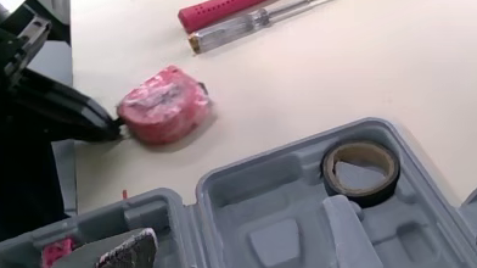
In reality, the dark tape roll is 1.6 inches wide.
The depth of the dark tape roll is 10.8 inches.
